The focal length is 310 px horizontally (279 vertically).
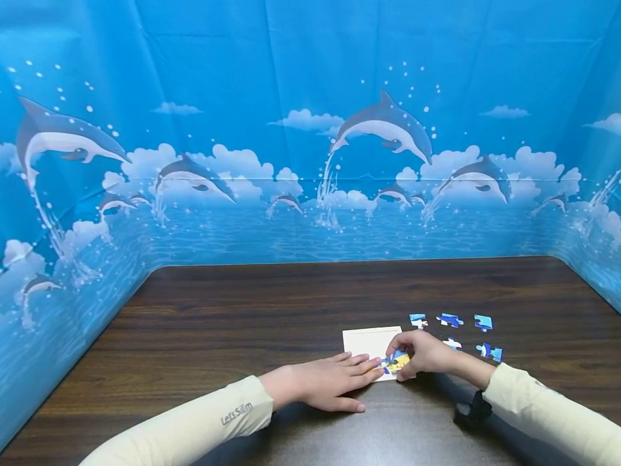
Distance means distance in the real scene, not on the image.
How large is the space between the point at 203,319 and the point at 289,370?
293 millimetres

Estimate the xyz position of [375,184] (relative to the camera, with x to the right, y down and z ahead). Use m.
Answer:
(0.136, -0.113, 0.624)

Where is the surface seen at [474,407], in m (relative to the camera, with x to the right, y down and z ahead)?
(0.213, 0.253, 0.375)

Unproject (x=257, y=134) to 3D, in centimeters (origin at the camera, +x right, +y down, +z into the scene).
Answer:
(-9.7, -20.6, 58.9)

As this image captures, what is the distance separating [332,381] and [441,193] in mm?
450

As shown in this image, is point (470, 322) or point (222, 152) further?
point (222, 152)

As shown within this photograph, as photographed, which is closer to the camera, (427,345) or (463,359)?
(463,359)

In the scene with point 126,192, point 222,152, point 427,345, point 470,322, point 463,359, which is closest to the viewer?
point 463,359

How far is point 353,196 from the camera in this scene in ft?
2.12

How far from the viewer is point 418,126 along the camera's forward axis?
21.49 inches

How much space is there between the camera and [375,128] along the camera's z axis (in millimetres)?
560

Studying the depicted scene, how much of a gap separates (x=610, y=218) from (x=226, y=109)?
2.479 feet

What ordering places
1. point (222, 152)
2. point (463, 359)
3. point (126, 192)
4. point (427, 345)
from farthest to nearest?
point (126, 192), point (222, 152), point (427, 345), point (463, 359)

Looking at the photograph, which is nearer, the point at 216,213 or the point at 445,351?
the point at 445,351

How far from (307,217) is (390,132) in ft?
0.88

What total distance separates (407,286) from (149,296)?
1.880 ft

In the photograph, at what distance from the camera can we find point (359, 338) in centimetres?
97.4

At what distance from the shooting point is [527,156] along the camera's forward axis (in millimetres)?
554

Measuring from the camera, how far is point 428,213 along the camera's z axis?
65.4cm

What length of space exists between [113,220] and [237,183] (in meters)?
0.26

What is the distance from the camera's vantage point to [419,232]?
685mm

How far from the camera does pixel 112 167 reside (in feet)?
2.10

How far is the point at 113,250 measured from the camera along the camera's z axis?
26.39 inches
